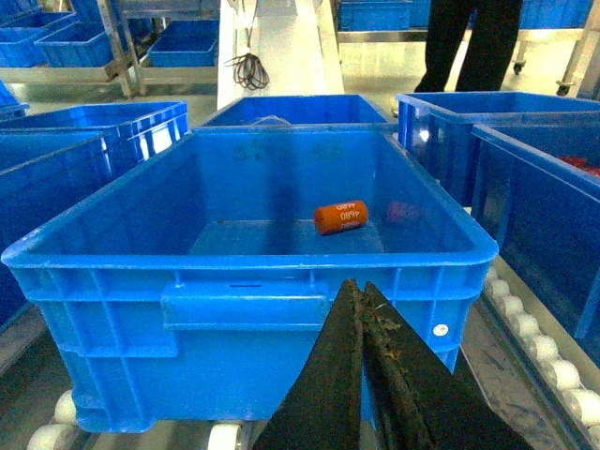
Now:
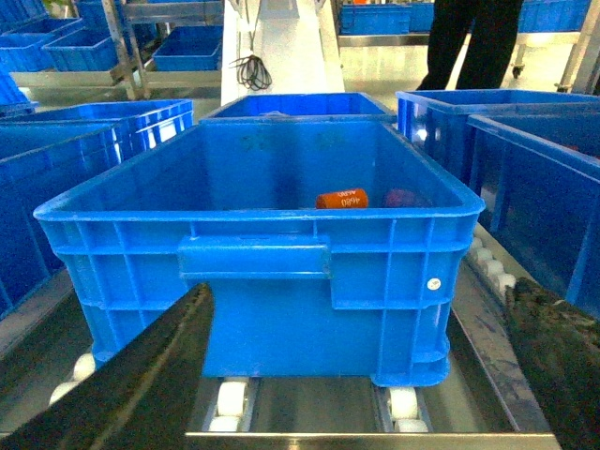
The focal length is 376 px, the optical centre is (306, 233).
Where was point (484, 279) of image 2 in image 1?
[488, 300]
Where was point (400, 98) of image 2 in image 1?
[401, 101]
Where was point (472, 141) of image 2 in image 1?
[476, 151]
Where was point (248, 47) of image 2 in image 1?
[245, 44]
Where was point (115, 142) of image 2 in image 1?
[105, 151]
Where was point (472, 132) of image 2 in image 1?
[477, 142]
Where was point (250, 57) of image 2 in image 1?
[247, 56]
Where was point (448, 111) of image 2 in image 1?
[451, 119]
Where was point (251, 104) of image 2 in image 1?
[247, 107]
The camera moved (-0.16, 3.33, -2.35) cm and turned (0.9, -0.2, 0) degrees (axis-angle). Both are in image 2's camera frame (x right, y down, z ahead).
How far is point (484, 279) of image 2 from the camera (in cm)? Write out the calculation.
Match in image 1: (488, 300)
Lens distortion: small
Without the rotation = (488, 300) rotated by (-0.9, 0.2, 0) degrees = (490, 306)
Disparity in y = 306 − 279 = 27 px
Pixels from centre = 306 − 233 = 73 px
Depth = (focal length × move down − pixels from centre × move ahead) ÷ disparity = (376 × 3.33 − 73 × (-2.35)) ÷ 27 = (1252.08 − (-171.55)) ÷ 27 = 1423.63 ÷ 27 = 52.7 cm
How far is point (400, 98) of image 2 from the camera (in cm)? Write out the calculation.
Match in image 1: (401, 101)
Lens distortion: small
Without the rotation = (401, 101) rotated by (-0.9, 0.2, 0) degrees = (402, 107)
Disparity in y = 107 − 98 = 9 px, too small to triangulate
Estimated depth ≈ 98.5 cm
